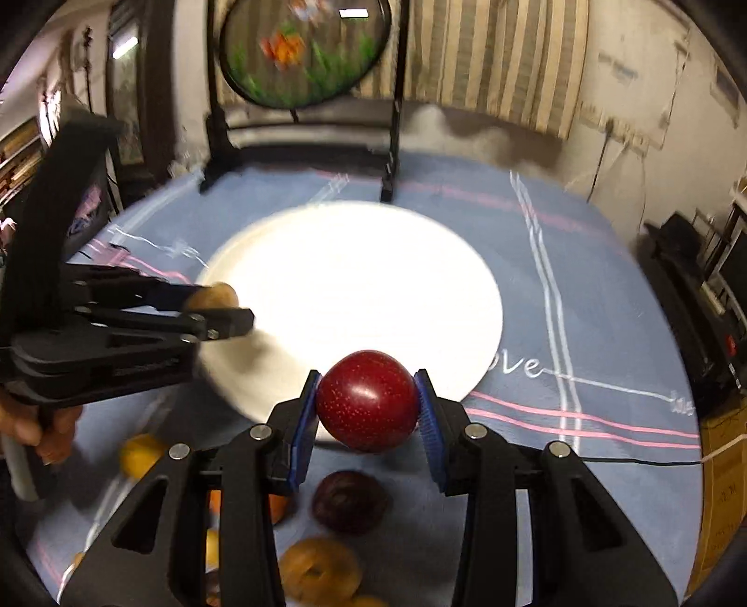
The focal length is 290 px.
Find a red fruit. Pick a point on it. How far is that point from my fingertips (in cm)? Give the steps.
Where the fingertips would meet: at (372, 384), depth ~ 12.9 cm
Red fruit: at (369, 402), depth ~ 8.7 cm
Forward = object depth - fingertip depth = 8.7 - 12.9 = -4.2 cm
Right of the fingertips ~ -0.1 cm
Down from the fingertips ~ -0.6 cm
Total distance = sqrt(forward**2 + right**2 + down**2) = sqrt((-4.2)**2 + (-0.1)**2 + (-0.6)**2) = 4.2 cm
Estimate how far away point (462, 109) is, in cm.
79.2
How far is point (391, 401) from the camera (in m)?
0.09
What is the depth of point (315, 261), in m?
0.28
